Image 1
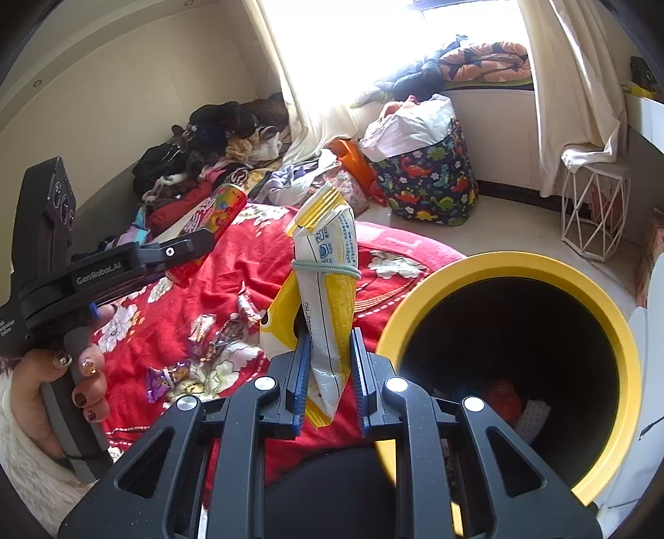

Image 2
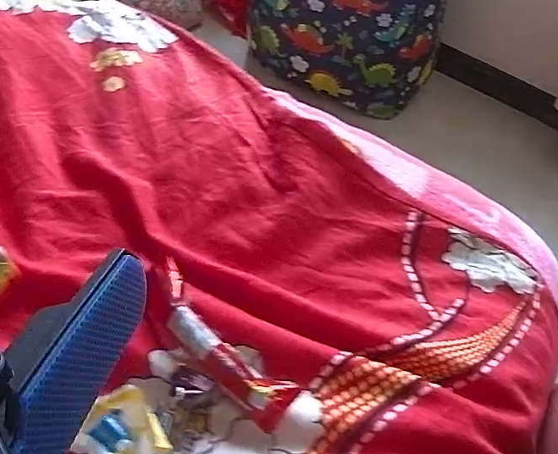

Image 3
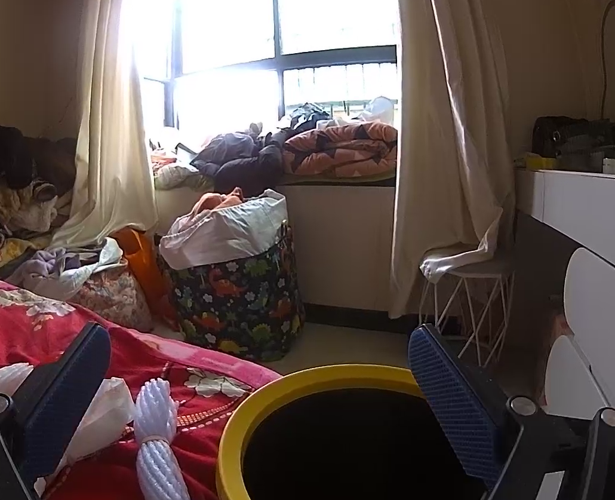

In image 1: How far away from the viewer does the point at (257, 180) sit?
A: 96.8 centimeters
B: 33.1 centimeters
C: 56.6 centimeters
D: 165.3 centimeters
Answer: D
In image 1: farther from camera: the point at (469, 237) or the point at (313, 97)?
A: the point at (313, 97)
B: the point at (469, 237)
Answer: A
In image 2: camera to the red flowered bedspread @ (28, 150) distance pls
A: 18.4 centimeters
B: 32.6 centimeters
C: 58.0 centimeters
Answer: B
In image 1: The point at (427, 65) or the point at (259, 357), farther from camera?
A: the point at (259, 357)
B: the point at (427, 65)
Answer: B
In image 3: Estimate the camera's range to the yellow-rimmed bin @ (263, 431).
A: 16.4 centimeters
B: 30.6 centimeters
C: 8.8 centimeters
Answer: B
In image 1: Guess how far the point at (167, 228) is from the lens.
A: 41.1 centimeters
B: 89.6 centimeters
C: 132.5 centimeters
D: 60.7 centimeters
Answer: C
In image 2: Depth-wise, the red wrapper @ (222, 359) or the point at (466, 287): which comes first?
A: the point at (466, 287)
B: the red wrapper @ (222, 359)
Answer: B
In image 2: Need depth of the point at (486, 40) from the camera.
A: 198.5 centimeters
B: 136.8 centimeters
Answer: B
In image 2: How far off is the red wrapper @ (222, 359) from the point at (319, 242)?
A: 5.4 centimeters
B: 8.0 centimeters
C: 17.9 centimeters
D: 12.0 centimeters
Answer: D
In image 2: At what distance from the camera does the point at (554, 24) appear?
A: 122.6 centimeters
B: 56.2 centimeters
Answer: A
